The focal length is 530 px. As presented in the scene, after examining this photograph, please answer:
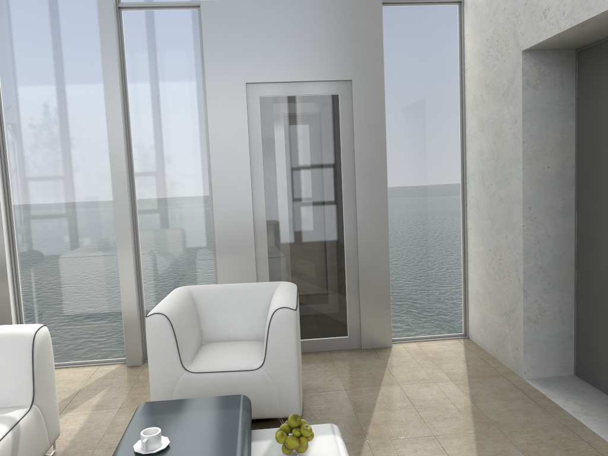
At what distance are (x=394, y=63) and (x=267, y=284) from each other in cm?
203

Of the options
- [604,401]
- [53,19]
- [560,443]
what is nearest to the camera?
[560,443]

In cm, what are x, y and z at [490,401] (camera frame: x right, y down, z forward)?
(112, 104, 316)

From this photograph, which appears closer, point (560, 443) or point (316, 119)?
point (560, 443)

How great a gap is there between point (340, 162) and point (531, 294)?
5.43ft

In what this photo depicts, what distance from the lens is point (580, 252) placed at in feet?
11.0

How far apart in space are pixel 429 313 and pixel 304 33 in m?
2.42

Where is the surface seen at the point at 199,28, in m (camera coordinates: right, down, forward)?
(-0.78, -1.50, 3.96)

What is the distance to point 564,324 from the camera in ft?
11.3

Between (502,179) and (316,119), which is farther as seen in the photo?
(316,119)

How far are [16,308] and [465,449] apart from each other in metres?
3.32

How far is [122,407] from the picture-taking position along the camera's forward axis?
10.9 feet

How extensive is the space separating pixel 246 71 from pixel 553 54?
2.08 metres

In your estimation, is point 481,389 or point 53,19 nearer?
point 481,389

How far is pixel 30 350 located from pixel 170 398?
75 centimetres

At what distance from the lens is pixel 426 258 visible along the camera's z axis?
429cm

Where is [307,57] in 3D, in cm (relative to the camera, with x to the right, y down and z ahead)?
(3, -128, 394)

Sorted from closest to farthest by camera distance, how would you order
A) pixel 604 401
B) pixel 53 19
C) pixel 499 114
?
pixel 604 401, pixel 499 114, pixel 53 19

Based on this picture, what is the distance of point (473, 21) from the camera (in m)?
3.93

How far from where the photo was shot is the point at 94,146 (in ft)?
13.0

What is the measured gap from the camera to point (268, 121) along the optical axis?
13.1ft

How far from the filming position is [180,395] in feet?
9.31

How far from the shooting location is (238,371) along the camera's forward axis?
2850 mm
